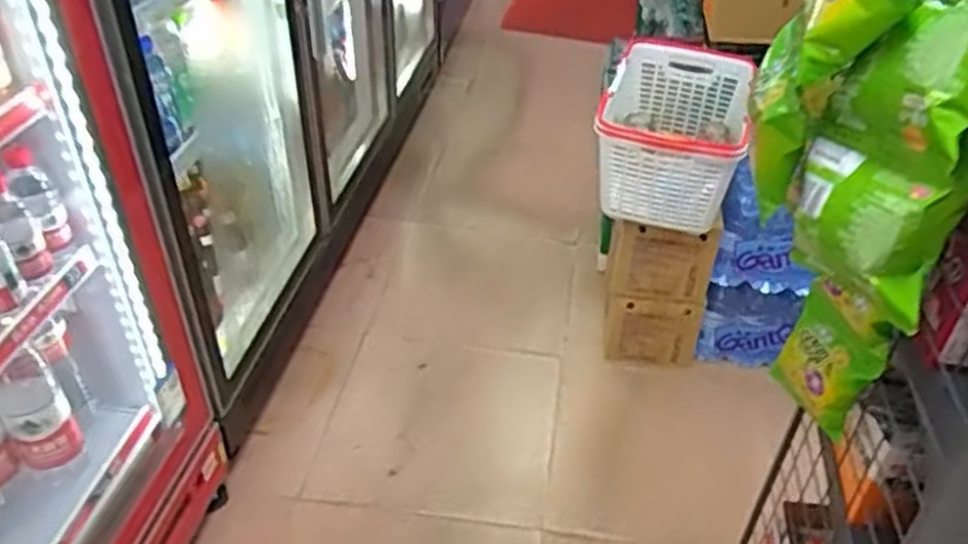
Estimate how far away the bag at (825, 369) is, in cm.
84.4
